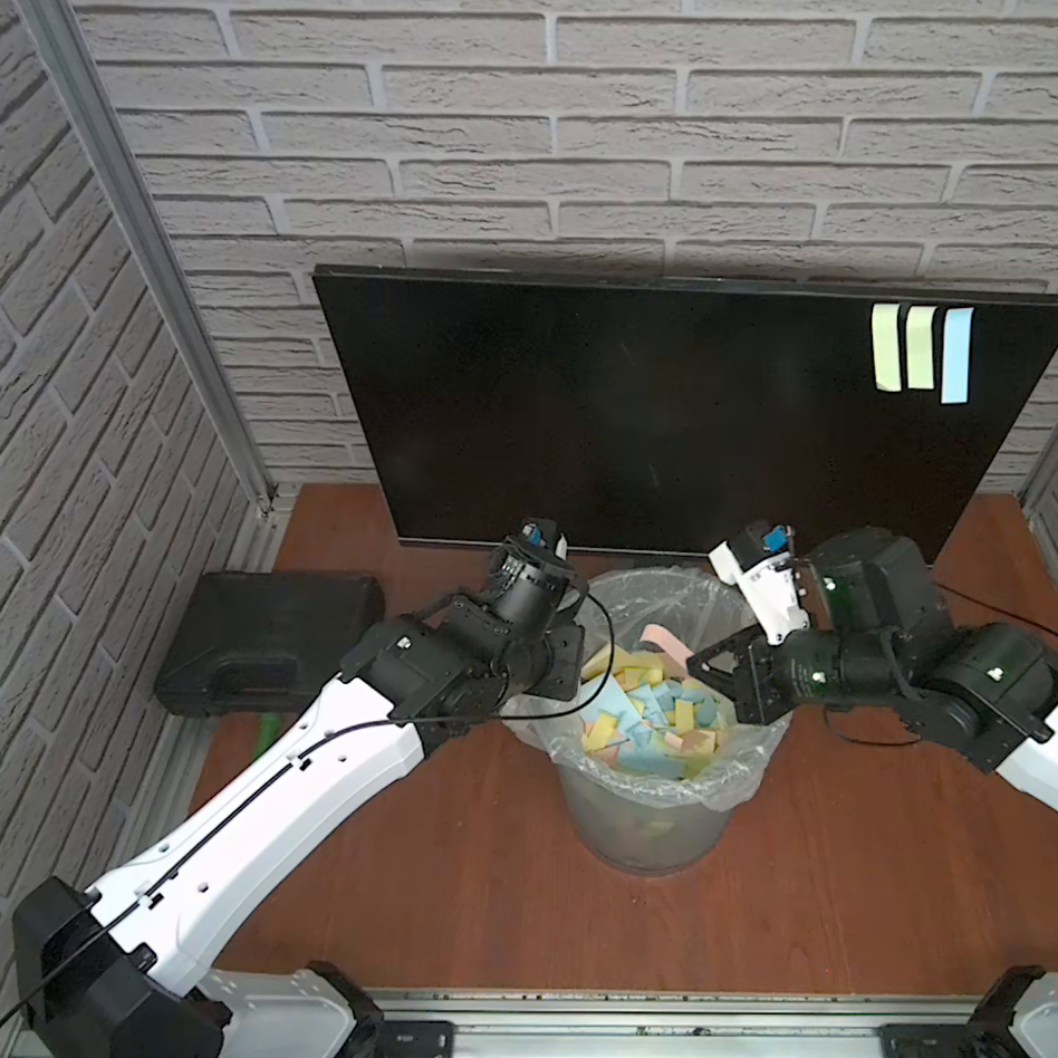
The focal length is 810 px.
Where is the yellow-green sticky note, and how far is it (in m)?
(920, 319), 0.651 m
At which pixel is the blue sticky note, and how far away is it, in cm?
(958, 320), 64.6 cm
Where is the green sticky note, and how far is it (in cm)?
(885, 316), 64.9 cm
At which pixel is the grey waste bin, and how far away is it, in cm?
(625, 832), 77.0 cm
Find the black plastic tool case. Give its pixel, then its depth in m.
(232, 652), 0.959 m
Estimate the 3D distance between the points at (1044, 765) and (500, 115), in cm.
79.1
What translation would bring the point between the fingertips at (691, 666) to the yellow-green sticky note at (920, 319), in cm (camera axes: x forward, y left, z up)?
-5.0, -17.9, 28.6
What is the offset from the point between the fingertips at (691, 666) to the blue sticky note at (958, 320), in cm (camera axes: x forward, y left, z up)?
-5.6, -20.7, 28.3
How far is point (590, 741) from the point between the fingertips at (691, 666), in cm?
17.7
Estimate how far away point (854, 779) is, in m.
0.946
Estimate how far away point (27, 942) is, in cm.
40.1
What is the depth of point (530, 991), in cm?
83.0
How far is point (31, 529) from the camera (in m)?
0.763
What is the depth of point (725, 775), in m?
0.657
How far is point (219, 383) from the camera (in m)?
1.086
